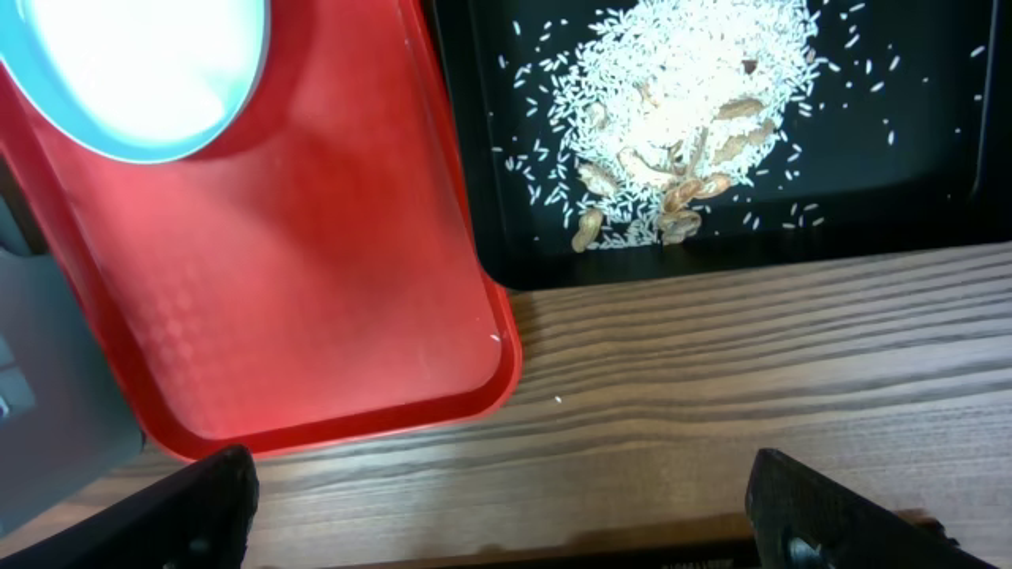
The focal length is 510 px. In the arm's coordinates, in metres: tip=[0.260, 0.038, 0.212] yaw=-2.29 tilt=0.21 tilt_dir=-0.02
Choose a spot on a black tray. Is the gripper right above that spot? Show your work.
Black tray: pixel (908, 196)
Going straight down, the gripper lands at: (554, 246)
Offset right in the picture ≈ 0.183 m
Offset up in the picture ≈ 0.033 m
Picture right, in the arm's axes = (cos(yaw), sin(yaw)) = (cos(-2.29), sin(-2.29)) = (-0.659, -0.752)
Picture up, in the arm's axes = (-sin(yaw), cos(yaw)) = (0.752, -0.659)
Move = offset right × picture right + offset up × picture up = 0.183 × (-0.659, -0.752) + 0.033 × (0.752, -0.659) = (-0.096, -0.159) m
New position = tip + move = (0.260, 0.038) + (-0.096, -0.159) = (0.164, -0.121) m
Length of the move = √((-0.096)² + (-0.159)²) = 0.186 m
Lined up (within 0.02 m)? 0.186 ≥ 0.02, so no
